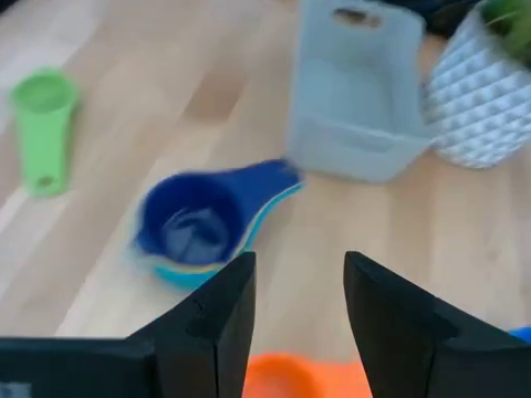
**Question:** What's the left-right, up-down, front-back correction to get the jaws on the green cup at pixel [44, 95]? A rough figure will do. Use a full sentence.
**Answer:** In the end effector's own frame, reaching the green cup at pixel [44, 95] takes a move of 23 cm to the left, 4 cm up and 26 cm forward.

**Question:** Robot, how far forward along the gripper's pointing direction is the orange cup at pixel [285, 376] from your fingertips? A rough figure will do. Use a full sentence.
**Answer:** The remaining forward travel before the fingers are even with the orange cup at pixel [285, 376] is 10 cm.

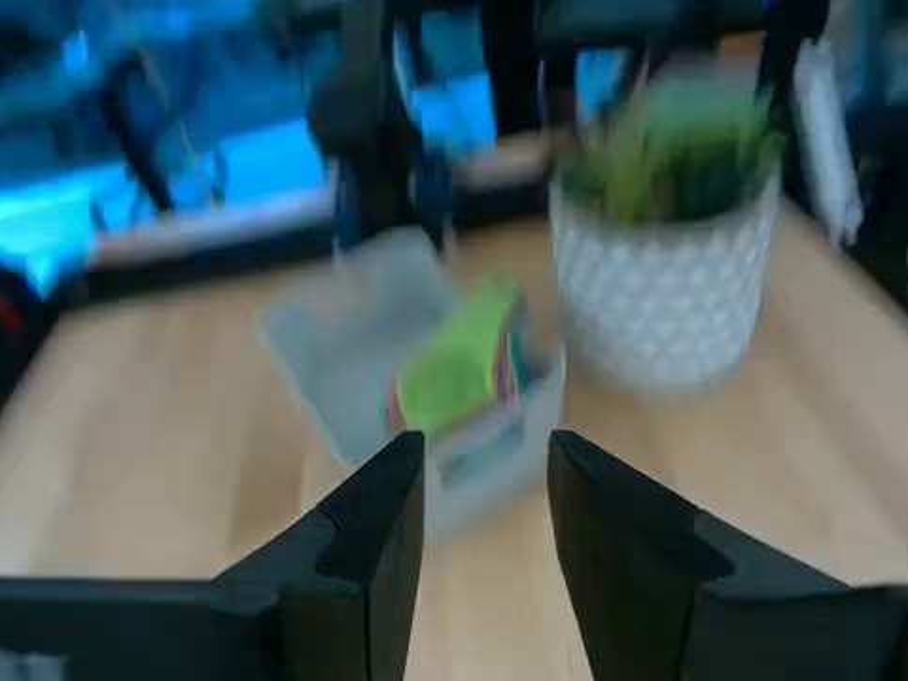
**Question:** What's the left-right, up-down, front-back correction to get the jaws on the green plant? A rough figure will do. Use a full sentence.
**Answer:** In the end effector's own frame, reaching the green plant takes a move of 12 cm to the right, 4 cm up and 24 cm forward.

